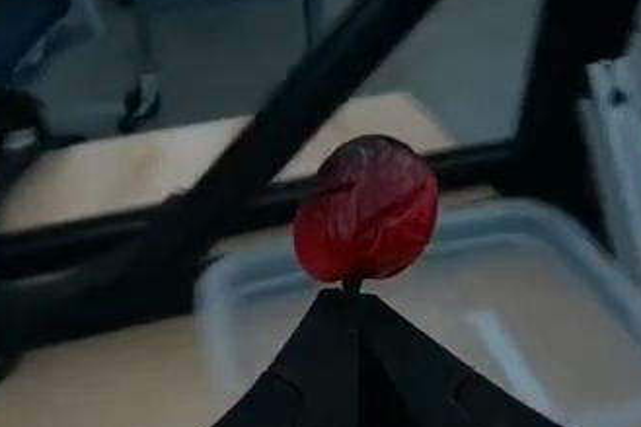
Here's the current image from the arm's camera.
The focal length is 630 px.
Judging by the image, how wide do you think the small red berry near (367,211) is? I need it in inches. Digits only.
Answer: 0.8
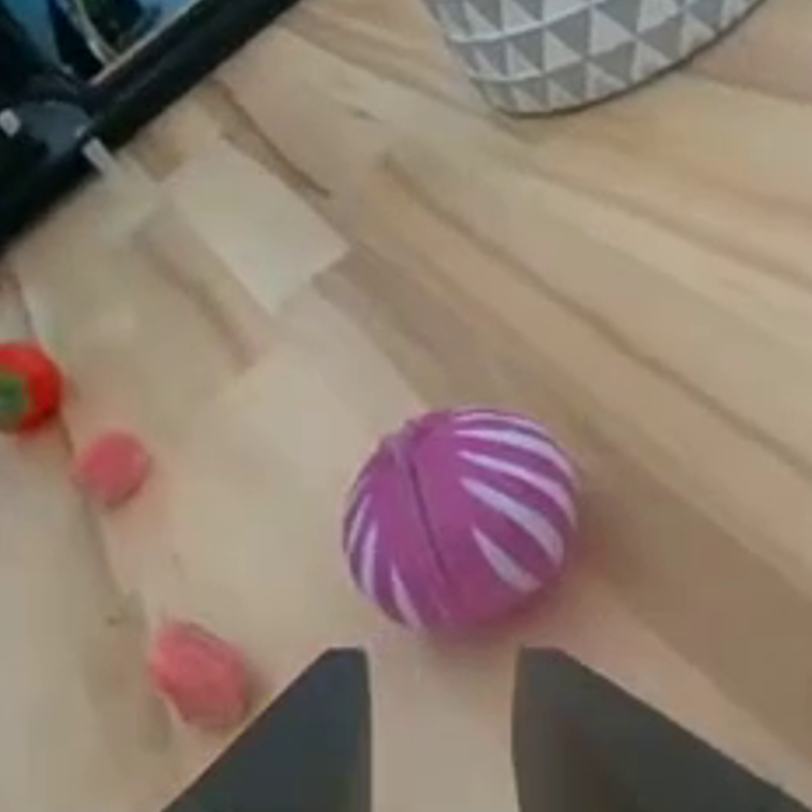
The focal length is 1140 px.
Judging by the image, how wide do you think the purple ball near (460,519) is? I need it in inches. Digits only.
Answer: 2.0
